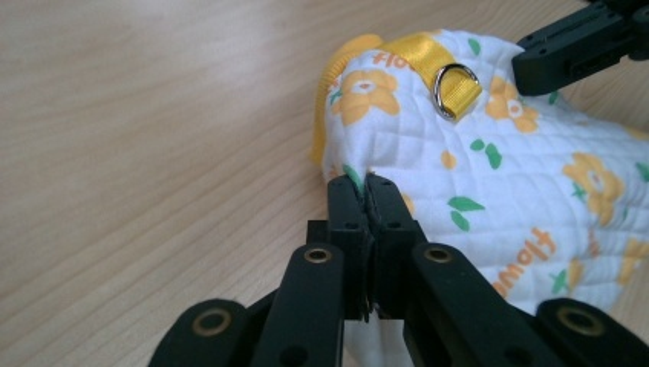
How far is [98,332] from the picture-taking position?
13.6cm

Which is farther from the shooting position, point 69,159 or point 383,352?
point 69,159

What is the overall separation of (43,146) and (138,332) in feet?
0.402

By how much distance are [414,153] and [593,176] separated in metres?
0.068

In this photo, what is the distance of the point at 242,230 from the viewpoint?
6.68 inches

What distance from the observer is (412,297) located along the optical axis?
71 millimetres

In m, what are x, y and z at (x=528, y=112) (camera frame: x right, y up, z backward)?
(0.089, 0.031, -0.144)

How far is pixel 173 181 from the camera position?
0.592 ft

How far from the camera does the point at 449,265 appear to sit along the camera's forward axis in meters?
0.065

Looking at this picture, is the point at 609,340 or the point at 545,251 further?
the point at 545,251

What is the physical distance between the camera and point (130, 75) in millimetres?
221

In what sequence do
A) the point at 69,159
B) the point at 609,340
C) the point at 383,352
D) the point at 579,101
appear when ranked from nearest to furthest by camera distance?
the point at 609,340
the point at 383,352
the point at 69,159
the point at 579,101

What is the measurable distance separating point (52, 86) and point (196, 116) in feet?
0.306

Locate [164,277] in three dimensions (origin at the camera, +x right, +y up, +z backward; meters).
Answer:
(-0.074, -0.043, -0.152)

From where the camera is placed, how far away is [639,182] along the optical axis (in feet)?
0.427

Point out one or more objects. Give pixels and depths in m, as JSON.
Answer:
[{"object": "white quilted garment", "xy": [489, 167], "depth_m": 0.109}]

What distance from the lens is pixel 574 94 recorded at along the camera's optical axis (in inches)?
10.43

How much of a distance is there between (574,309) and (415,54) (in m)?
0.097
